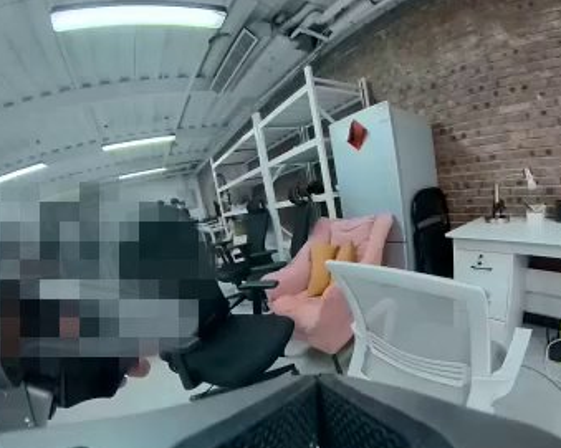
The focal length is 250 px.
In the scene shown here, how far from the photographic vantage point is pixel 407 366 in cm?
59.9

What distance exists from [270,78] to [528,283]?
3397mm

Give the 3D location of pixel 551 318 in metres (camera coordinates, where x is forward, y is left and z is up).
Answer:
(0.967, -1.723, -0.565)

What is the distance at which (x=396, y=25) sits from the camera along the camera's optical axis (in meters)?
1.667

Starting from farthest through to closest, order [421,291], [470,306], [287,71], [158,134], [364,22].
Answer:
[158,134]
[287,71]
[364,22]
[421,291]
[470,306]

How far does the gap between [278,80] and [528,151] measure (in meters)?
2.833

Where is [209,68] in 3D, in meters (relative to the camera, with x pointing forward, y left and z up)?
(3.049, 0.962, 2.019)

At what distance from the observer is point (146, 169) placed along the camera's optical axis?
18.018ft

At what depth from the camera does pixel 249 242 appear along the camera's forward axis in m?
2.802

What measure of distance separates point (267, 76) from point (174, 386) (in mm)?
3343

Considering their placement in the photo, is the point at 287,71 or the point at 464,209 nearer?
the point at 464,209

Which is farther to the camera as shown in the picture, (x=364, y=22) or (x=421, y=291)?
(x=364, y=22)

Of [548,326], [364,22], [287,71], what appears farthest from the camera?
[287,71]

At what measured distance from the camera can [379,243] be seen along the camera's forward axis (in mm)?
1348

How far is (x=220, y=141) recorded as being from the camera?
17.627 feet

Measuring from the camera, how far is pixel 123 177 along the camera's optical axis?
523.9 centimetres

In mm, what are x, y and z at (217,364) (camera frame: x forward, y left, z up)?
(960, 282, -584)

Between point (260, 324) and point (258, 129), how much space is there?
2049 mm

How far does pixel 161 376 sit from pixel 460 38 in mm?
3285

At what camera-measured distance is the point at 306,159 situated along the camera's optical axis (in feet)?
8.334

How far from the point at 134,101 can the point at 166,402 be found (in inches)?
153.31

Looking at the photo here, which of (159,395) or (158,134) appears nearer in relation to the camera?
(159,395)

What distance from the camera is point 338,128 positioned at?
167.0 cm
